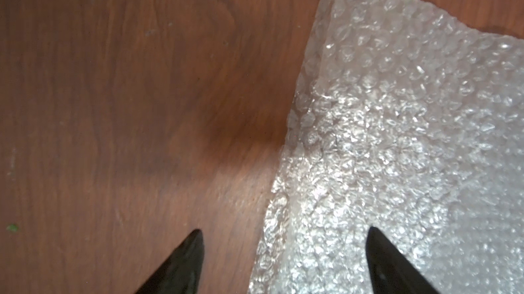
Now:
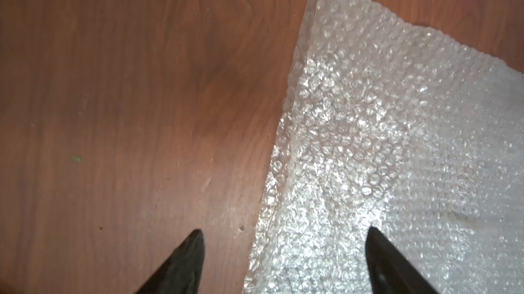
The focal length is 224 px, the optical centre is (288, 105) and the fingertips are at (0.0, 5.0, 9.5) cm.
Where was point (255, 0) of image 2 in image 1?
[240, 6]
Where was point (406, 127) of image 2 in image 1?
[457, 179]
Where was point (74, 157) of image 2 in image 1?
[9, 227]
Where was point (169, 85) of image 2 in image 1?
[122, 132]
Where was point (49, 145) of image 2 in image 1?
out of view
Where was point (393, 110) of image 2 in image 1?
[439, 158]
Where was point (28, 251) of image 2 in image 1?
out of view
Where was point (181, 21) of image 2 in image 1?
[133, 43]
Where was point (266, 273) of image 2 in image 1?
out of view
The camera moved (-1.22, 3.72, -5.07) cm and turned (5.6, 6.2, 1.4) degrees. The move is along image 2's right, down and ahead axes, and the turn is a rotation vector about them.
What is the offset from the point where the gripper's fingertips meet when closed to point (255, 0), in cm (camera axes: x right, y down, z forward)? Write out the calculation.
Match in image 1: (240, 6)
Lens distortion: small
With the camera's turn undone = (240, 6) rotated by (-5.6, -6.2, -1.4) degrees = (214, 30)
Disparity in x = 214 − 255 = -41 px
Pixels from centre = 214 − 288 = -74 px
Depth = (focal length × move right − pixels from centre × move ahead) ÷ disparity = (224 × (-1.22) − (-74) × (-5.07)) ÷ (-41) = (-273.28 − 375.18) ÷ (-41) = -648.46 ÷ (-41) = 15.8 cm
Right of the camera ≈ -2.3 cm
Down from the camera ≈ -7.0 cm
Offset = (right, down, depth) − fingertips = (-2.3, -7.0, 15.8) − (0.0, 5.0, 9.5) = (-2.3, -12.0, 6.3) cm
Would closing now pinch that exact spot? no
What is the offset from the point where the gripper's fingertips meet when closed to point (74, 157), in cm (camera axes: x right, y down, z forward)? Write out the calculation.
Match in image 1: (9, 227)
Lens distortion: small
With the camera's turn undone = (9, 227) rotated by (-5.6, -6.2, -1.4) degrees = (-83, 291)
Disparity in x = -83 − 74 = -157 px
Pixels from centre = -83 − 288 = -371 px
Depth = (focal length × move right − pixels from centre × move ahead) ÷ disparity = (224 × (-1.22) − (-371) × (-5.07)) ÷ (-157) = (-273.28 − 1880.97) ÷ (-157) = -2154.25 ÷ (-157) = 13.7 cm
Right of the camera ≈ -13.2 cm
Down from the camera ≈ 3.0 cm
Offset = (right, down, depth) − fingertips = (-13.2, 3.0, 13.7) − (0.0, 5.0, 9.5) = (-13.2, -2.0, 4.2) cm
Would closing now pinch that exact spot? no
